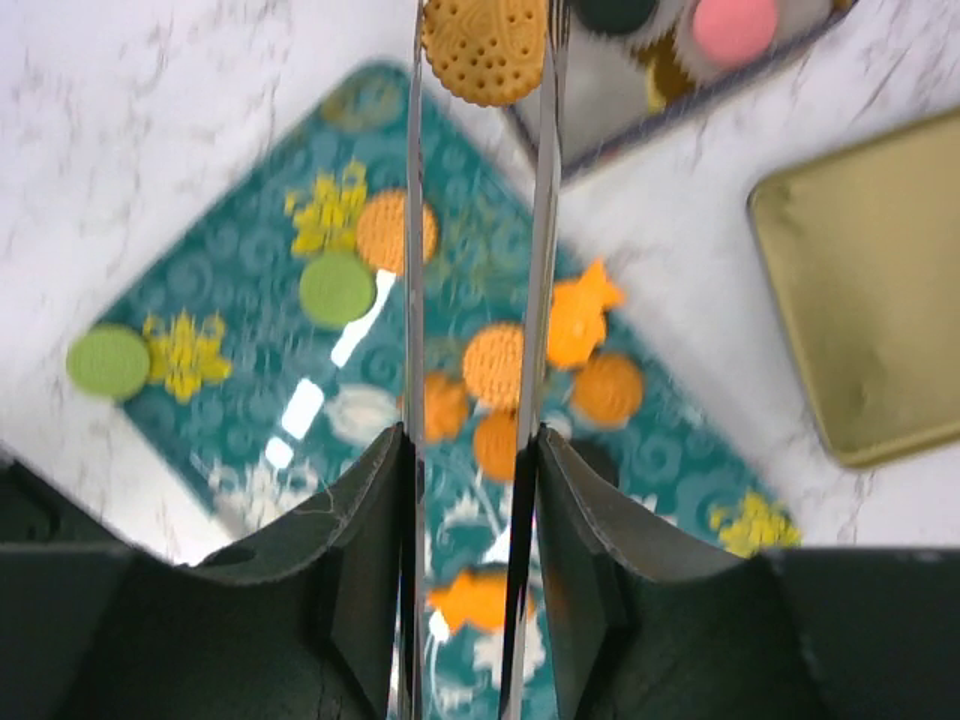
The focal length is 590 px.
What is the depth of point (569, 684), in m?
0.087
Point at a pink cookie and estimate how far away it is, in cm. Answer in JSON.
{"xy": [735, 23], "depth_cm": 31.0}
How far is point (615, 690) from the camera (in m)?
0.065
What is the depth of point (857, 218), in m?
0.325
